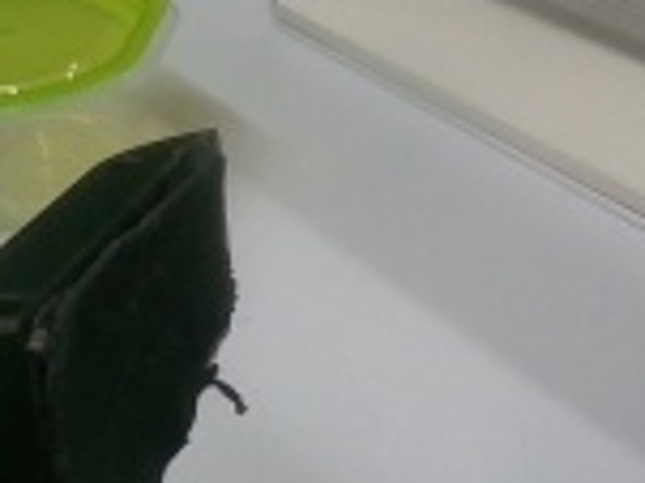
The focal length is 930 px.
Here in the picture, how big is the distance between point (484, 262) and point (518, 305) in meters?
0.02

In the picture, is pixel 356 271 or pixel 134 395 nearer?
pixel 134 395

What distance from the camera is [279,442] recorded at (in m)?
0.27

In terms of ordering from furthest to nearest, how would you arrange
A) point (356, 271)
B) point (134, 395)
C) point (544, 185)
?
1. point (544, 185)
2. point (356, 271)
3. point (134, 395)

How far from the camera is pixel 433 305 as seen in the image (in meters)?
0.30

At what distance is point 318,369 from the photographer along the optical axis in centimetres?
28.9

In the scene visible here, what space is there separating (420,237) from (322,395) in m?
0.08

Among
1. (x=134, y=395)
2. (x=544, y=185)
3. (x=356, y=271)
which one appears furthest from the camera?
(x=544, y=185)

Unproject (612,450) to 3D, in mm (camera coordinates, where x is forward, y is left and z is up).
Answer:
(256, -81, -59)

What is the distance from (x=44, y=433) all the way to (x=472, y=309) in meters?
0.24

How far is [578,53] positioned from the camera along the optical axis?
0.39 metres

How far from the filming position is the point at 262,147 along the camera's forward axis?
37.9cm

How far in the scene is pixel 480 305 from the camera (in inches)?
11.95

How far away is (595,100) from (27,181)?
0.21m

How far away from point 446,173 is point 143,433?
0.29m

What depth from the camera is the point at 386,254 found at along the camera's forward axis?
326 millimetres

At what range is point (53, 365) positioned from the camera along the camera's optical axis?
0.226 ft

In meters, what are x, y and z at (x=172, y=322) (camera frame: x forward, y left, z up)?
(0.088, 0.013, -0.007)

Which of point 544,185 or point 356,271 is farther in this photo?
point 544,185

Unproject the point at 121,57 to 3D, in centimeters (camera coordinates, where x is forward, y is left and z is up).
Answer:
(31.9, 6.5, 6.1)

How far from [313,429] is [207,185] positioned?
189mm

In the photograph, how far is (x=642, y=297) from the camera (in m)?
0.30

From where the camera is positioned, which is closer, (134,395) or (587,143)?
(134,395)
